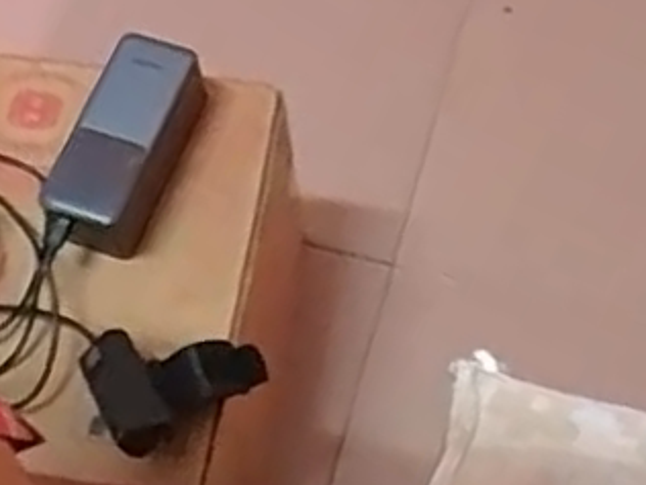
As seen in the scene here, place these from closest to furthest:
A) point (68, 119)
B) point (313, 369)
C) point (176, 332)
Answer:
point (176, 332) < point (68, 119) < point (313, 369)

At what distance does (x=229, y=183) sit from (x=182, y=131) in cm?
5.1

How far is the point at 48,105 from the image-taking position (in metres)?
0.781

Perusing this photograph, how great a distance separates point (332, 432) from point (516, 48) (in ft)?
3.537

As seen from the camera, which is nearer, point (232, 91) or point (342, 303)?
point (232, 91)

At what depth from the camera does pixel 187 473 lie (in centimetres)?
66.3

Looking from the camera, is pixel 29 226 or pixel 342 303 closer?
pixel 29 226

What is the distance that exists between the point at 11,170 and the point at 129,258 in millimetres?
99

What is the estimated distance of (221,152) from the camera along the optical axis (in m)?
0.761

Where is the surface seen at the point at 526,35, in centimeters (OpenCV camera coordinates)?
(31.8, -32.3, 183.7)

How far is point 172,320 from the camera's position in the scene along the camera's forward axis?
2.304 ft

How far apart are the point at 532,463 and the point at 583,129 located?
1465 mm

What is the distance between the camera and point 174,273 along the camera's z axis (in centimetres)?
72.3

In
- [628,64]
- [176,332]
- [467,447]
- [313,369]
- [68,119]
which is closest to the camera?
[467,447]

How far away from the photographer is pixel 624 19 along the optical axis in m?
1.753

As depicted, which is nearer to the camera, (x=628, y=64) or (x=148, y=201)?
(x=148, y=201)

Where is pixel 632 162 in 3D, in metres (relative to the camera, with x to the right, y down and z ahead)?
(0.468, -0.121, 1.778)

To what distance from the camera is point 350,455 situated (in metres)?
0.906

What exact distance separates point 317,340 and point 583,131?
962mm

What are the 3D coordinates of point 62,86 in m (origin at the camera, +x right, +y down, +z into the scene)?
(-0.174, -0.103, 0.786)

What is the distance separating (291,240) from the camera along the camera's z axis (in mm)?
1004

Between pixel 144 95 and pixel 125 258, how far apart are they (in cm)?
10.2

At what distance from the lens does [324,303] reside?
0.972 meters
